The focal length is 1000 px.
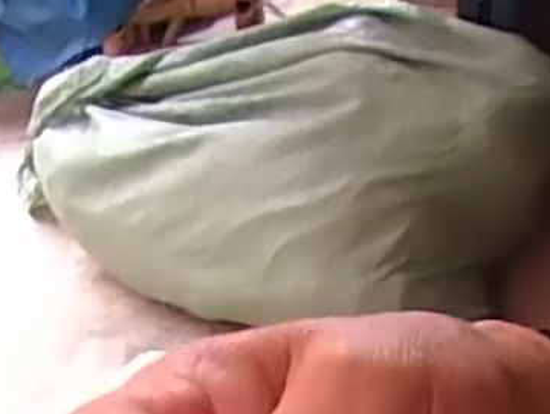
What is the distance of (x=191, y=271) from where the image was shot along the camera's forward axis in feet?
4.329

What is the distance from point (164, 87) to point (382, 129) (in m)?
0.392

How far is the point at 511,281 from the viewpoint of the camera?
141.2cm

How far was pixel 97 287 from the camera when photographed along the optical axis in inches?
58.92

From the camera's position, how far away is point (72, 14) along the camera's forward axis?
1.748 m

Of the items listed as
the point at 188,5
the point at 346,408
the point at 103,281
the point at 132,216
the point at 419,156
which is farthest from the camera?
the point at 188,5

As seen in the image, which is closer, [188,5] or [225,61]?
[225,61]

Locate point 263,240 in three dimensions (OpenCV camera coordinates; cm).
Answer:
(-1.4, 4.1, 121.7)

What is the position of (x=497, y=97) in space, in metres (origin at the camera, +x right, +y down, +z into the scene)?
(0.274, -0.135, 1.231)

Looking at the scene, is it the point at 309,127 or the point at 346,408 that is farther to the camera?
the point at 309,127

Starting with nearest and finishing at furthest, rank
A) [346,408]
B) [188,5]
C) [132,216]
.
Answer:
[346,408]
[132,216]
[188,5]

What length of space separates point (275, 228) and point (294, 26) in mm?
287

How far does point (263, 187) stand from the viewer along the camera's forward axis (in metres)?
1.308

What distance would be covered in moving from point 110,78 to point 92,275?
298 mm

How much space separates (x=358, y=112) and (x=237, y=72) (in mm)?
241

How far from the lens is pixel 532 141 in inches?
50.90

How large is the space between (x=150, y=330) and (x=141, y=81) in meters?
0.364

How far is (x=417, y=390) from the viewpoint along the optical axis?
0.571 feet

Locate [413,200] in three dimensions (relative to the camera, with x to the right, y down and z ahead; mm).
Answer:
(166, -7, 1195)

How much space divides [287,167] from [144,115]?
261 mm

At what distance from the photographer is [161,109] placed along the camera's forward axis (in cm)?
141.0

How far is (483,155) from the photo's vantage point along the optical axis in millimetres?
1232

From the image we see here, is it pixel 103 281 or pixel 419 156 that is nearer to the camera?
pixel 419 156
